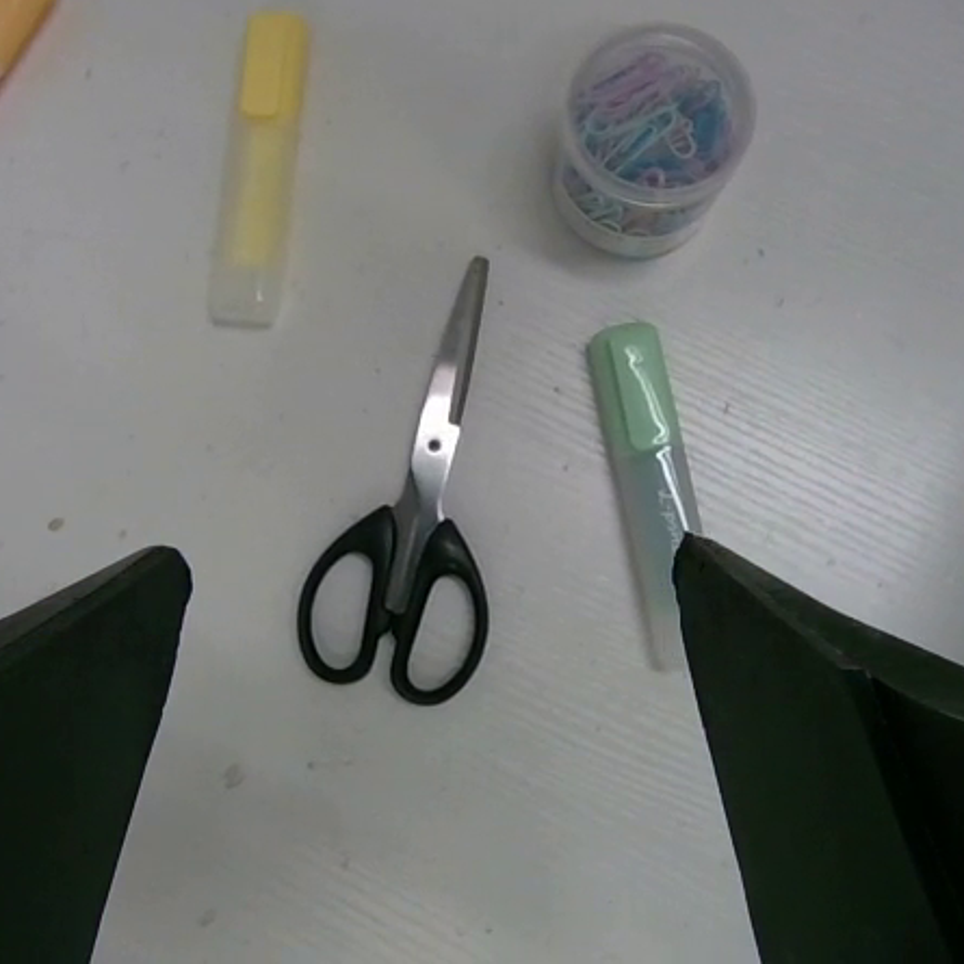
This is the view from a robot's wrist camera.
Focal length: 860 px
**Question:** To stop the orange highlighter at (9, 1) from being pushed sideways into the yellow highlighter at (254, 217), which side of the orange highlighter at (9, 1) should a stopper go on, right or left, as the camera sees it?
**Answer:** right

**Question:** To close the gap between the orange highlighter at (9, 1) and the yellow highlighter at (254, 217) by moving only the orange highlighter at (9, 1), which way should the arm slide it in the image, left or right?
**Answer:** right

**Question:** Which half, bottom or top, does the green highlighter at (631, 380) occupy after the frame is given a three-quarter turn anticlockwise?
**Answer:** bottom

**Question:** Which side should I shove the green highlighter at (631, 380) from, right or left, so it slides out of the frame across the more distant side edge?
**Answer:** right

